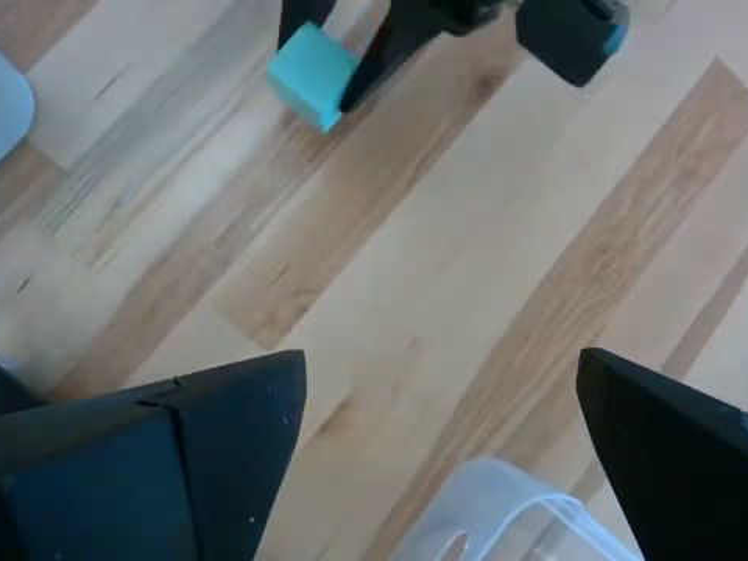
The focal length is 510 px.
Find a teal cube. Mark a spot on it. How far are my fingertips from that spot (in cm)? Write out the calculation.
Where the fingertips would meet: at (442, 374), depth: about 11.0 cm
Teal cube: at (309, 70), depth: about 22.0 cm
Forward = object depth - fingertip depth = 22.0 - 11.0 = 11.0 cm
Right of the fingertips: about -4.8 cm
Down from the fingertips: about -11.3 cm
Total distance = sqrt(forward^2 + right^2 + down^2) = sqrt(11.0^2 + (-4.8)^2 + (-11.3)^2) = 16.5 cm
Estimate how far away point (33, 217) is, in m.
0.24
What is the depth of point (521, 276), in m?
0.28
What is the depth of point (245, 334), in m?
0.26
